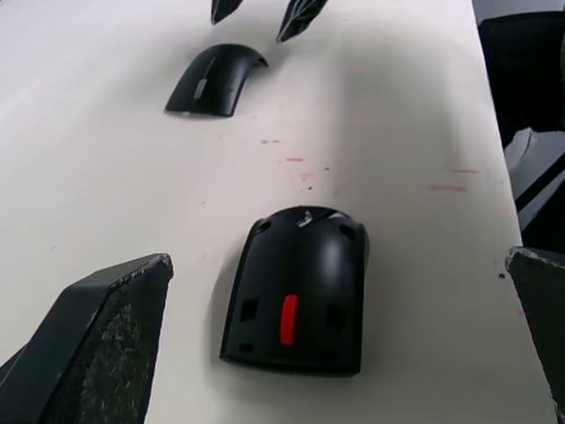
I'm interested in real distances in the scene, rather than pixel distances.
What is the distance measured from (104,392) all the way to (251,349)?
0.14m

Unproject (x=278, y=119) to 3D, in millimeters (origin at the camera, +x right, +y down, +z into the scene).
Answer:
(-3, -70, 382)

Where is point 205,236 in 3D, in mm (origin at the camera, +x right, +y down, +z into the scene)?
(-43, 14, 286)

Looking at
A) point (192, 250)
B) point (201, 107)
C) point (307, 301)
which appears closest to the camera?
point (307, 301)

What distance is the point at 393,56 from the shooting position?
44.9cm

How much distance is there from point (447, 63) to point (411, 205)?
0.21 meters

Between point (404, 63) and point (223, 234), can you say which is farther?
point (404, 63)

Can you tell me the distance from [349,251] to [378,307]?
0.098 feet

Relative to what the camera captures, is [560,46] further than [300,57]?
Yes

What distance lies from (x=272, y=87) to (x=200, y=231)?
17.9 centimetres

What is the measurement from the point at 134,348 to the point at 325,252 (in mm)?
151

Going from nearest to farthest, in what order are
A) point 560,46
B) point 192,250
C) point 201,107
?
point 192,250
point 201,107
point 560,46

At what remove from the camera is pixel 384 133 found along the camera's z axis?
35.3cm

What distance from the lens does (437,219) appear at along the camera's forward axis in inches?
10.96

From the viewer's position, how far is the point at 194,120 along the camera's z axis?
1.294 ft

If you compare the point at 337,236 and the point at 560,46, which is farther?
the point at 560,46

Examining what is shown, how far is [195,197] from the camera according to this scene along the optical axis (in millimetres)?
316

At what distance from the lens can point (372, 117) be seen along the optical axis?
14.59 inches

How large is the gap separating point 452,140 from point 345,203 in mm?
99

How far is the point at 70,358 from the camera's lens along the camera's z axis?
6.2 cm

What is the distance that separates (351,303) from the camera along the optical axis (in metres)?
0.21

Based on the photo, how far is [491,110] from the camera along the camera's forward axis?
371 mm

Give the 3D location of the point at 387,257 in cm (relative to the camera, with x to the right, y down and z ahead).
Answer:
(5.5, 2.4, 25.9)
